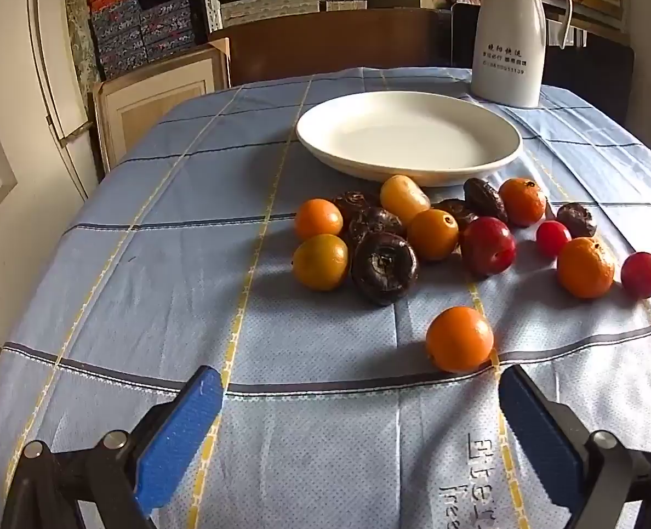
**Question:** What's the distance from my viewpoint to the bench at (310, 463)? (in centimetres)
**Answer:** It's about 14.6 cm away.

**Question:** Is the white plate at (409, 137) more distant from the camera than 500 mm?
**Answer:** no

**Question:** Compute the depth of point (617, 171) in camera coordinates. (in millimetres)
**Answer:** Approximately 328 mm.

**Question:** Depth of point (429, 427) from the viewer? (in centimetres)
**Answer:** That's 15.2 cm.

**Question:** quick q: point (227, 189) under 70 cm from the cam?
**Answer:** yes

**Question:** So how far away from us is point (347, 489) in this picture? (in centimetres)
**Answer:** It's about 13.3 cm away.

